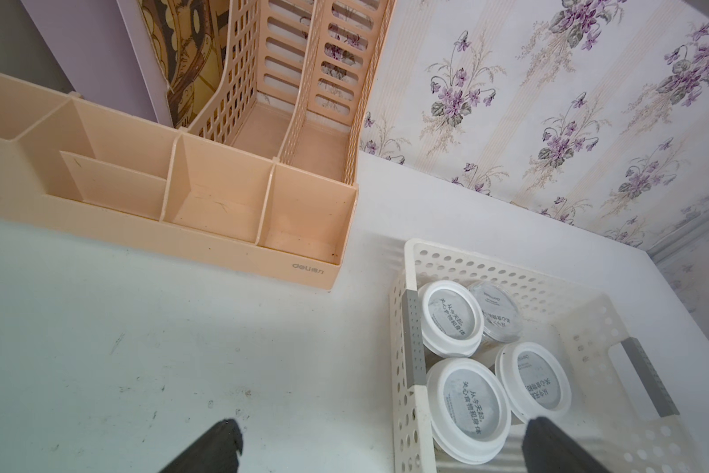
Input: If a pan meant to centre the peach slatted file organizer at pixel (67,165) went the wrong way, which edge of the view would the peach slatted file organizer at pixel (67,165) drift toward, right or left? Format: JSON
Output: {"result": "left"}
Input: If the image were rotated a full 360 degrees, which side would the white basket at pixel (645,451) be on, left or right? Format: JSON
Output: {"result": "right"}
